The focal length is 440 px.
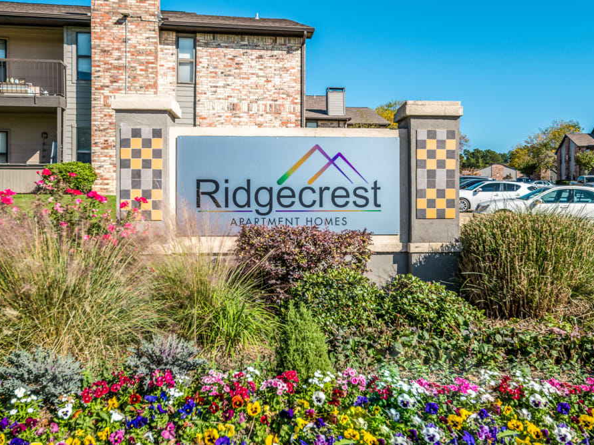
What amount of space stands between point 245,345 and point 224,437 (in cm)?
138

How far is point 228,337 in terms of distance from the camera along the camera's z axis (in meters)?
3.93

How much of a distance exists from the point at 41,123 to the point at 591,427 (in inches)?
774

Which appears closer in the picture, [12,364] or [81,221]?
[12,364]

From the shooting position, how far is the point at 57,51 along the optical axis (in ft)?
56.8

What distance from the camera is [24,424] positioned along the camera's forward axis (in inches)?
104

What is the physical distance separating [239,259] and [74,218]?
6.38 feet

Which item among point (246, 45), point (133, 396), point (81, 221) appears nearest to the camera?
point (133, 396)

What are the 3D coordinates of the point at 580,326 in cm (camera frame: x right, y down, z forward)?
(299, 110, 465)

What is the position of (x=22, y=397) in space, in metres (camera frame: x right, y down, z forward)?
(-1.77, 1.13, 2.83)

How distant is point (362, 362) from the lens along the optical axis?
3877 millimetres

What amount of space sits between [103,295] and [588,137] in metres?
69.0

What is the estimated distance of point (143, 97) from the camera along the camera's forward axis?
6144 mm

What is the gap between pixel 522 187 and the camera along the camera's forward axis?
63.1 ft

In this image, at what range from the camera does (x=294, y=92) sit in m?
17.1

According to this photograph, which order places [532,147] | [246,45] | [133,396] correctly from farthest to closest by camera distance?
[532,147] > [246,45] > [133,396]

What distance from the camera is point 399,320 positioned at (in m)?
4.28

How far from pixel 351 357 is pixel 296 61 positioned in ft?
50.6

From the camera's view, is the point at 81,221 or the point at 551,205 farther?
the point at 551,205

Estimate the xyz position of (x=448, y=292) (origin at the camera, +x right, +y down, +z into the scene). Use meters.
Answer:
(1.60, 0.74, 4.67)

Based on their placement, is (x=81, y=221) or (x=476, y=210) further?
(x=476, y=210)

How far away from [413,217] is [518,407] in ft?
11.8

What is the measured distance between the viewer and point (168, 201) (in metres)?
6.23
